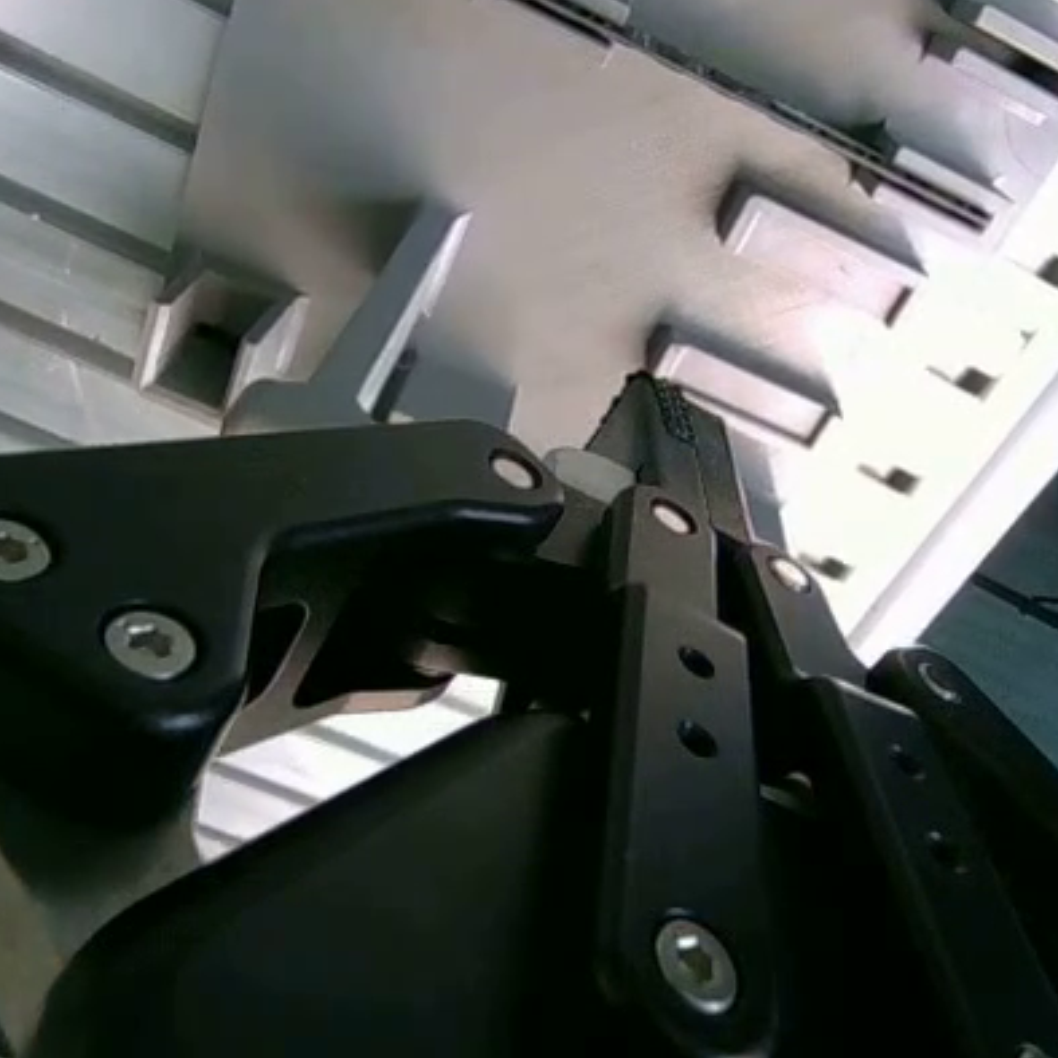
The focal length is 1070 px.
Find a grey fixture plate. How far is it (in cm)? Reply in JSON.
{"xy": [379, 89], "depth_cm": 28.6}
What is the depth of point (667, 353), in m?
0.309
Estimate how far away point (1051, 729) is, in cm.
149.8
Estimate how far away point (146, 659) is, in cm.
7.3
